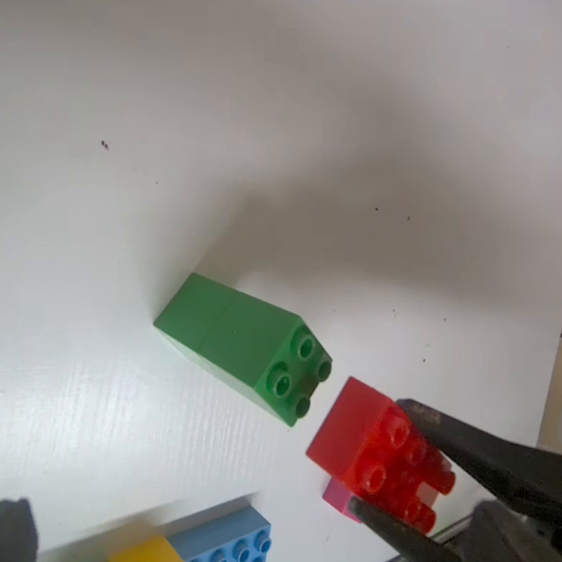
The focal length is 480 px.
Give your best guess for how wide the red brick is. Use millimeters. 32 millimetres.
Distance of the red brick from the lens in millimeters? 180 millimetres.
